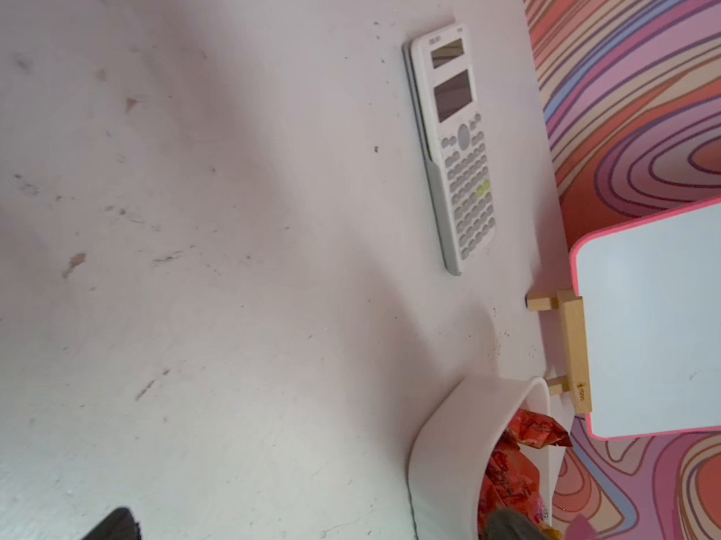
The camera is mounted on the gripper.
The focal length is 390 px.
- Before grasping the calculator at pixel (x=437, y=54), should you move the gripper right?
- Yes
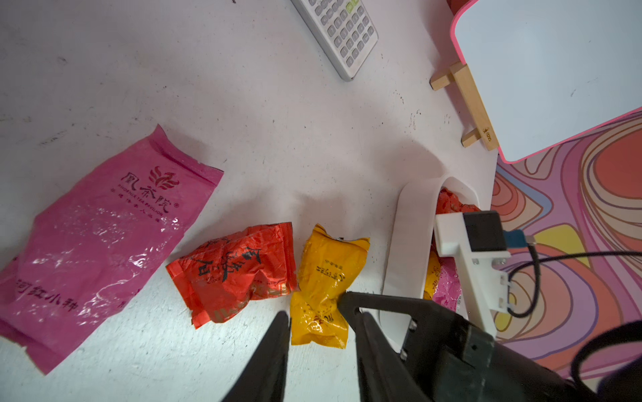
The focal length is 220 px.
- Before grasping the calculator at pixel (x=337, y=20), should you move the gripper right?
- Yes
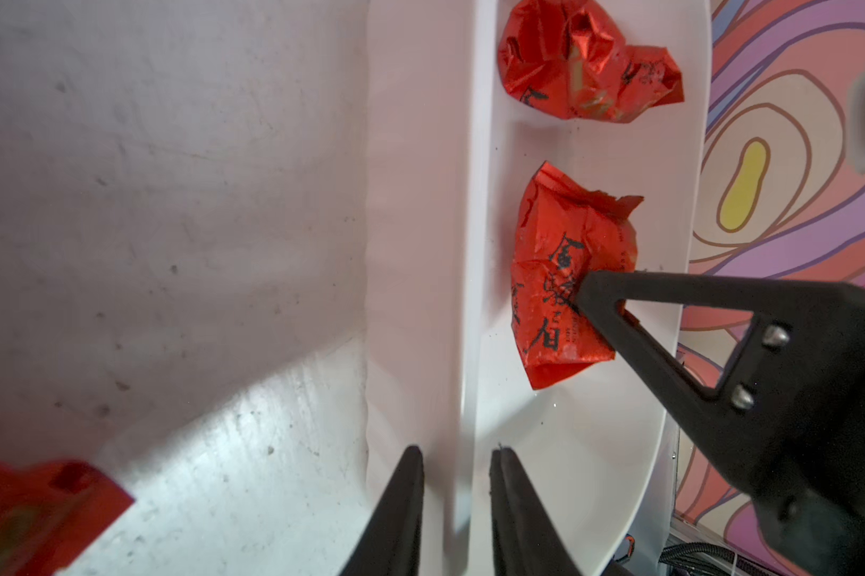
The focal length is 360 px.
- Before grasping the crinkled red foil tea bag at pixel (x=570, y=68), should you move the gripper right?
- Yes
